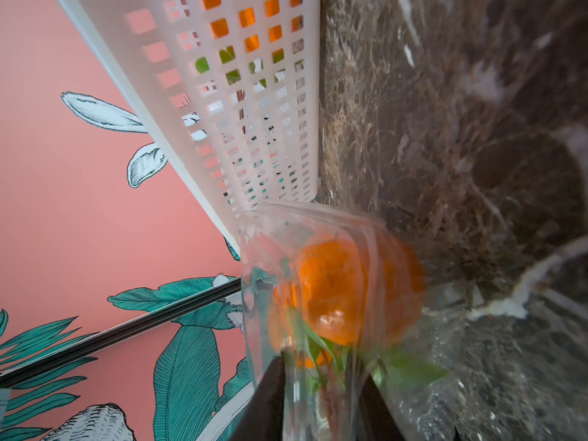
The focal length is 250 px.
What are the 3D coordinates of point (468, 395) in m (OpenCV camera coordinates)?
(0.096, 0.090, 0.126)

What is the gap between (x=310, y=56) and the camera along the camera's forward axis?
0.488 ft

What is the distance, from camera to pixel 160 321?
82.6 centimetres

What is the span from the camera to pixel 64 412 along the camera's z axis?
734 millimetres

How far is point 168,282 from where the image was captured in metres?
0.749

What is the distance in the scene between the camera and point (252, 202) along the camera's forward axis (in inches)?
8.01

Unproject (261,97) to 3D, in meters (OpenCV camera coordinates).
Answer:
(-0.018, -0.066, 0.146)

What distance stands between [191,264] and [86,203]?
28.8 cm

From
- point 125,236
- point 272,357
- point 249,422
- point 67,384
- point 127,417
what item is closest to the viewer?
point 249,422

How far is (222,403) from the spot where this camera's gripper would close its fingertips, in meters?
0.750

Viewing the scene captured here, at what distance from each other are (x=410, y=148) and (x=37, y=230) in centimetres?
66.1

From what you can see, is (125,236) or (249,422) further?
(125,236)

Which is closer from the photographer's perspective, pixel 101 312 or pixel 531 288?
pixel 531 288

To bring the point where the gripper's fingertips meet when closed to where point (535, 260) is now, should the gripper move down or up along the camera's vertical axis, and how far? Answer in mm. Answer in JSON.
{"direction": "up", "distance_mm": 42}

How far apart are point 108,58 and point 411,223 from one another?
0.472 ft

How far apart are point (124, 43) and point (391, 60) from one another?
0.104 metres

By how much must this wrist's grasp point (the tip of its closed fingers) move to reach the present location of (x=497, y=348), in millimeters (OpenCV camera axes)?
(77, -3, 2)

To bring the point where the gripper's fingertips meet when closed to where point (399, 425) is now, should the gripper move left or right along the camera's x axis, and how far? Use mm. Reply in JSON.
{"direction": "right", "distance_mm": 40}

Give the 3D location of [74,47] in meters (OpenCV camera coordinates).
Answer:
(-0.267, -0.197, 0.331)

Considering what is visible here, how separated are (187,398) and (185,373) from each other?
6.2 cm

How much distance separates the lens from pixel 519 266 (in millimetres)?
75

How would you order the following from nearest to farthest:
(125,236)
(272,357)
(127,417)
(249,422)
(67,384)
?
(249,422) → (272,357) → (125,236) → (127,417) → (67,384)

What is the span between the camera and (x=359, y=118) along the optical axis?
15.0 centimetres

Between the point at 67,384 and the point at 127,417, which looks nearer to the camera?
the point at 127,417

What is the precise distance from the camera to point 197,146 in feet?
0.456

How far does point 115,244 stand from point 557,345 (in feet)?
2.295

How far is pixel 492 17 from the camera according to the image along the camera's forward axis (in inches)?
2.49
